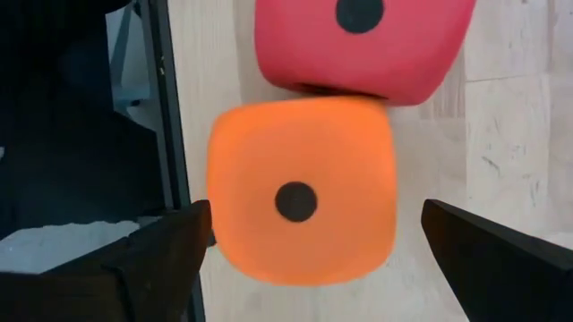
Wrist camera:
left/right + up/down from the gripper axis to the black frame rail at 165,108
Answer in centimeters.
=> Left: 9.1 centimeters, then up: 2.2 centimeters.
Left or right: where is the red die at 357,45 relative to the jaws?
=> Right.
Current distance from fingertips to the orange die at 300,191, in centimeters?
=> About 0.9 centimeters.
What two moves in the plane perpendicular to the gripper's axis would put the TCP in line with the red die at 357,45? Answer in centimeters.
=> Right: 1.4 centimeters, then up: 5.9 centimeters.
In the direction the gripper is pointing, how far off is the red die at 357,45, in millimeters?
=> About 14 millimeters.
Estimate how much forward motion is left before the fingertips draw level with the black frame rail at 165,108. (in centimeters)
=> About 9.2 centimeters.
